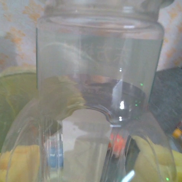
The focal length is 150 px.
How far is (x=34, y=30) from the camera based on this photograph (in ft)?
1.44

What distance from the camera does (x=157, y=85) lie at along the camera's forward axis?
2.330 feet

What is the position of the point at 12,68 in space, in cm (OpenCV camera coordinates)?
(-17.6, -5.1, 32.0)

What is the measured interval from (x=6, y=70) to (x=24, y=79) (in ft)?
0.14

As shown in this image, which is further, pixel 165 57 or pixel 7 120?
pixel 165 57

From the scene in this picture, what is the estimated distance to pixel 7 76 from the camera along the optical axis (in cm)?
31.5

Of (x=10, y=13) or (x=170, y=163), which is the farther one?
(x=10, y=13)

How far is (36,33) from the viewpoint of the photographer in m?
0.45

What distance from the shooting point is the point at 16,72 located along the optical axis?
12.51 inches

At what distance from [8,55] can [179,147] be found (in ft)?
2.04

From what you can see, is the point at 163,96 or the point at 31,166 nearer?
the point at 31,166

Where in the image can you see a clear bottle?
(98, 76)

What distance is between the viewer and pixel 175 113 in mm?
602

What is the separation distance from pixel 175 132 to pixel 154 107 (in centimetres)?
14.1

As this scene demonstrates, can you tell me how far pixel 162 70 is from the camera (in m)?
0.79

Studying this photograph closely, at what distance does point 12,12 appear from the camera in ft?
1.26

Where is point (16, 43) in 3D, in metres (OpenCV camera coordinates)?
(-0.234, -0.150, 0.444)

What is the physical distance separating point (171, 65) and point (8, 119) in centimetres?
77.8
